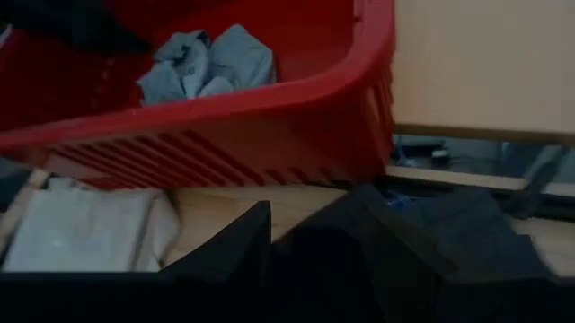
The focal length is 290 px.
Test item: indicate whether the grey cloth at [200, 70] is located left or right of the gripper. left
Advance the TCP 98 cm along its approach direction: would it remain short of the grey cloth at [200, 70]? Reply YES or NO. NO
